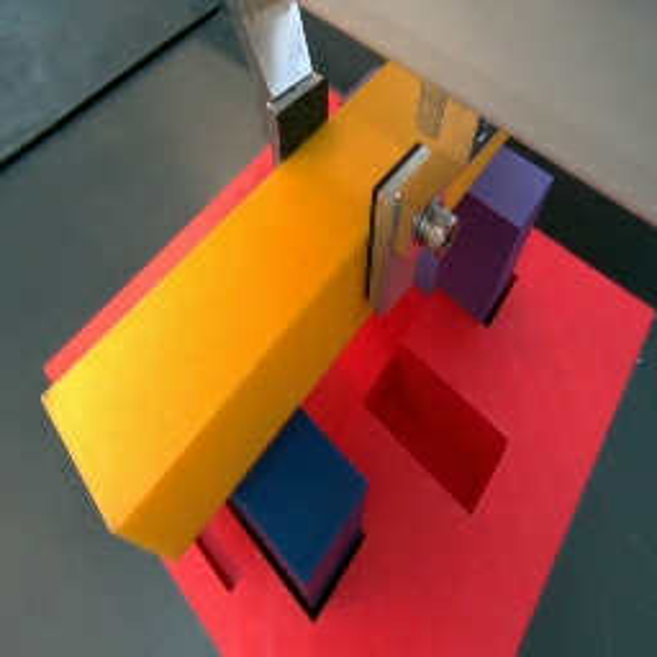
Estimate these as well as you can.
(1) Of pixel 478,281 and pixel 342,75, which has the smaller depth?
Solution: Pixel 478,281
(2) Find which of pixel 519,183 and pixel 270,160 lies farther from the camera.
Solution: Pixel 270,160
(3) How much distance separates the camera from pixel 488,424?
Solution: Approx. 19.0cm
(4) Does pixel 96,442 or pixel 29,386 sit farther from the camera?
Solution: Pixel 29,386
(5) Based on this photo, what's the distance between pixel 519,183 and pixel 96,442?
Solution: Approx. 17.4cm
